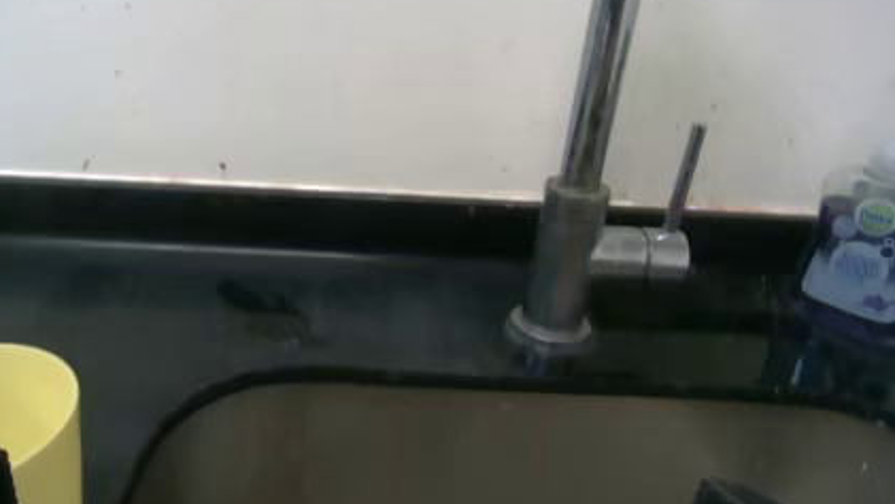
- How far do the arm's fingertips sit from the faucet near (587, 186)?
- about 335 millimetres
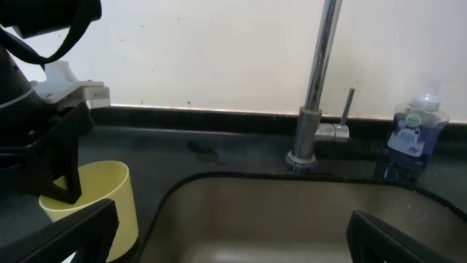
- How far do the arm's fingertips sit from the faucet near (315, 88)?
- about 330 millimetres
